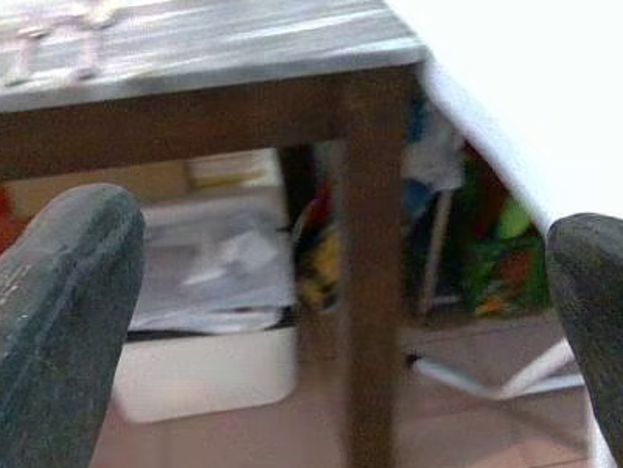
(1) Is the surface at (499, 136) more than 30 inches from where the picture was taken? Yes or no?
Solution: no
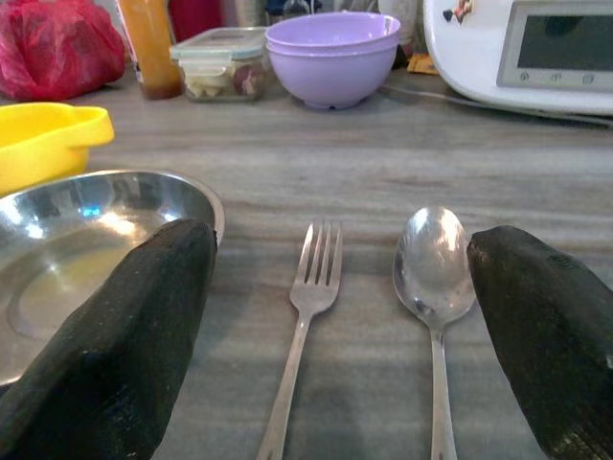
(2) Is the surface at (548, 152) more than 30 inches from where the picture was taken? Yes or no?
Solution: no
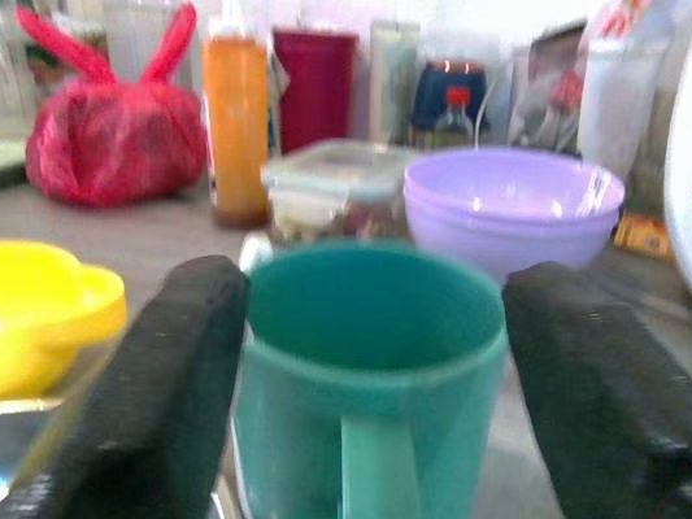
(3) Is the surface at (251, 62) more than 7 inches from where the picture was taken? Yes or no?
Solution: yes
